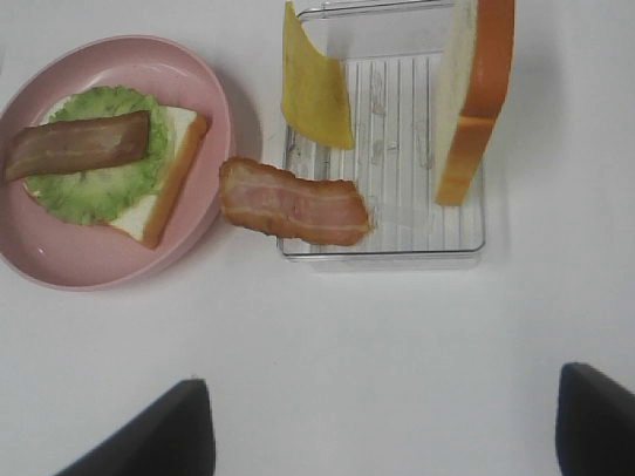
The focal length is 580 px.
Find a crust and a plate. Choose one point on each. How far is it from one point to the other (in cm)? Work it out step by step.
Crust: pixel (185, 153), depth ~ 44.0 cm
Plate: pixel (61, 255), depth ~ 44.1 cm
Offset across the image ~ 12.0 cm
Depth offset = 44.1 - 44.0 = 0.1 cm
Distance = sqrt(offset across the image**2 + depth offset**2) = sqrt(12.0**2 + 0.1**2) = 12.0 cm
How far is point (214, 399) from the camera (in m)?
0.396
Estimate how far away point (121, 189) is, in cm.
42.8
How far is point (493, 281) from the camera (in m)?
0.387
